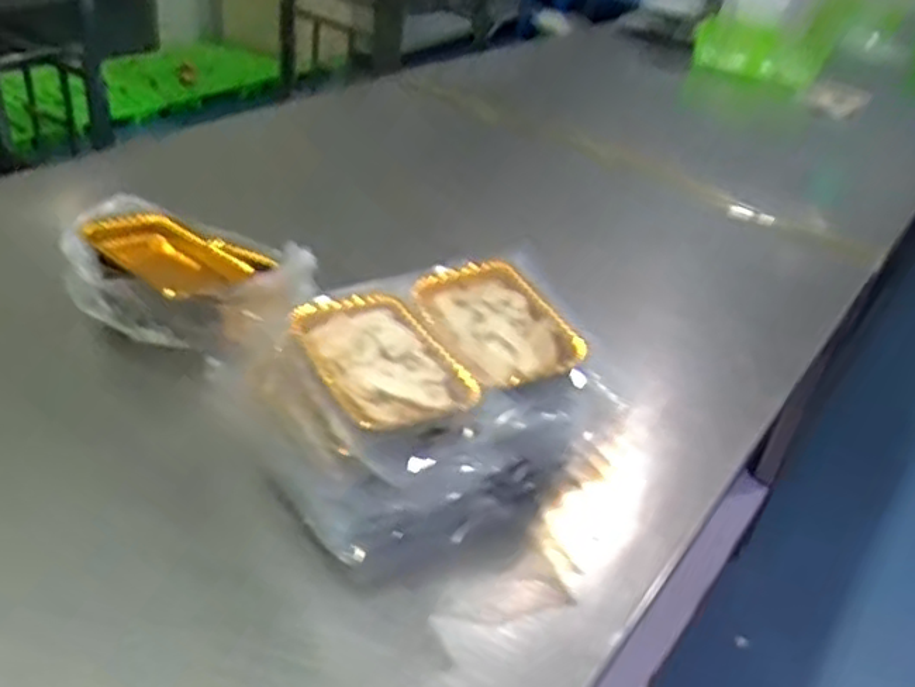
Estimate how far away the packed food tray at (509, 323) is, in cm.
85.7
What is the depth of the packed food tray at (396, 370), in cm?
78.2
